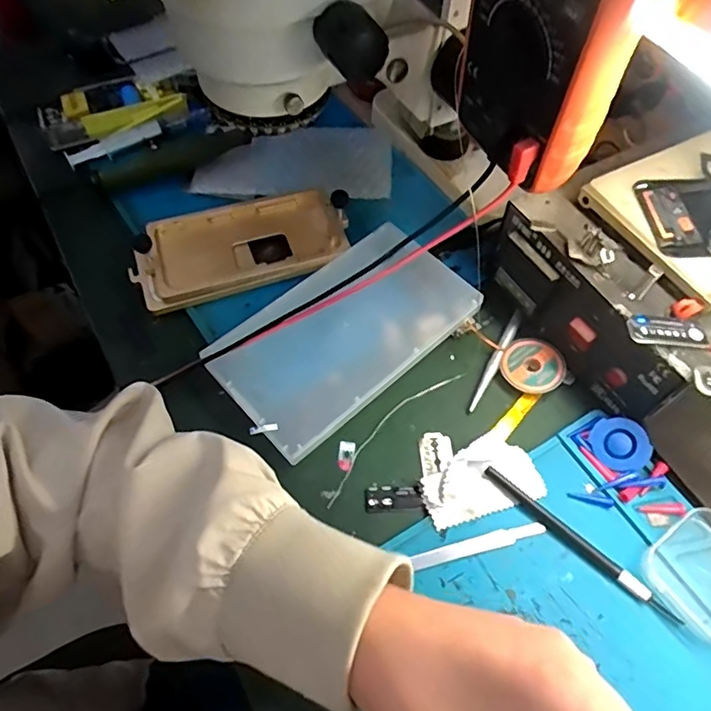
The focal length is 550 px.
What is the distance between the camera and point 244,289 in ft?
1.429

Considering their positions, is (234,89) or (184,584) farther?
(234,89)

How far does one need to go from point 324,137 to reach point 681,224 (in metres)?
0.324

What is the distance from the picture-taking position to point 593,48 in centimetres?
23.6

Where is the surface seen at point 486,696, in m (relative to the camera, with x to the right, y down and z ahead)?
(0.048, 0.124, 0.200)

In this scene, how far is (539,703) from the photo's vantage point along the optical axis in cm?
19.4

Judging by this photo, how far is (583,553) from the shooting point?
0.342 metres

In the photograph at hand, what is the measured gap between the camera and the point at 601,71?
248 millimetres

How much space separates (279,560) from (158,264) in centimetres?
27.0

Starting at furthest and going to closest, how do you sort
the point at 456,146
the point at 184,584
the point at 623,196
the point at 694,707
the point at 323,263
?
the point at 456,146, the point at 323,263, the point at 623,196, the point at 694,707, the point at 184,584

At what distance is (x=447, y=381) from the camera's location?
40.7 centimetres

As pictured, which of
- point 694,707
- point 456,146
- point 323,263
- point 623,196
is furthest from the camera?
point 456,146

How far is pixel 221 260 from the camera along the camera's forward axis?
0.462 metres

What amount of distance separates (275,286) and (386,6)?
219 millimetres

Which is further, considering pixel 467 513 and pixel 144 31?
pixel 144 31

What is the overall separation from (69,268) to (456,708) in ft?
1.324

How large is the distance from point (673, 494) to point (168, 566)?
1.028ft

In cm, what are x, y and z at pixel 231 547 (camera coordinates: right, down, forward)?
(-5.5, 8.5, 24.2)

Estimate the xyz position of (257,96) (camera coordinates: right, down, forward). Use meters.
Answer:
(-0.061, -0.161, 0.342)

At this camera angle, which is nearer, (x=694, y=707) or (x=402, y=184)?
(x=694, y=707)

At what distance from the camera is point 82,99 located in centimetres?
52.6

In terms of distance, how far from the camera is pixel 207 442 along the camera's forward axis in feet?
0.932

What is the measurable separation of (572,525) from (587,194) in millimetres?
217
